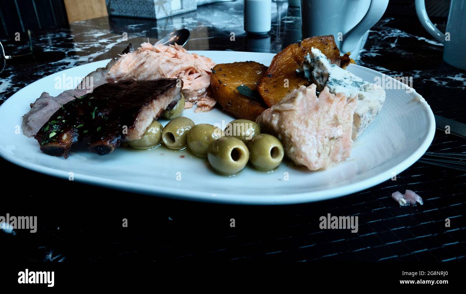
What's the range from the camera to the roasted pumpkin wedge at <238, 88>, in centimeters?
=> 27.5 centimeters
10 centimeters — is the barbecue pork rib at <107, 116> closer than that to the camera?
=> No
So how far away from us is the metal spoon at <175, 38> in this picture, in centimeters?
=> 42.8 centimeters
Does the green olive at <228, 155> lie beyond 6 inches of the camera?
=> Yes
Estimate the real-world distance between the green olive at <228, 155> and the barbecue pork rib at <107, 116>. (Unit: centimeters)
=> 7.5 centimeters
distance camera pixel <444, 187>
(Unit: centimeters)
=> 21.8 centimeters
